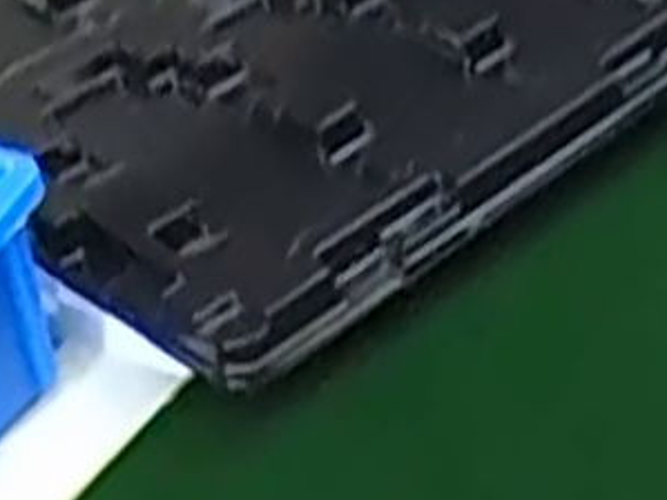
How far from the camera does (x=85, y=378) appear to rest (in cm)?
40.8

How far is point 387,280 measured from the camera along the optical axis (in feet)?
1.346

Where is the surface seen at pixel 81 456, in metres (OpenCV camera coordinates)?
(-0.059, 0.048, 0.384)

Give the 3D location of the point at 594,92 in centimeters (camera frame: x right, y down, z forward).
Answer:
(7.5, -4.5, 45.7)

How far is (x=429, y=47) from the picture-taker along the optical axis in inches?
18.96

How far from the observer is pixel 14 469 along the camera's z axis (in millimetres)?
386

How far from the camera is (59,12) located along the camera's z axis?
0.533m

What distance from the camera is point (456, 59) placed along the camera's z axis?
1.560ft

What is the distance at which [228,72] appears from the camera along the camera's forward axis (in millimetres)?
478

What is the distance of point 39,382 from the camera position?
40.3cm

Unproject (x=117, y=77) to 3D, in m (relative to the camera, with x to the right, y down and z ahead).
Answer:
(-0.067, -0.053, 0.495)

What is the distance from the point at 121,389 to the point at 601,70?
0.164 meters

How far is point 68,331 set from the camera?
16.55 inches

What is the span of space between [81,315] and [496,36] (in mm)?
159
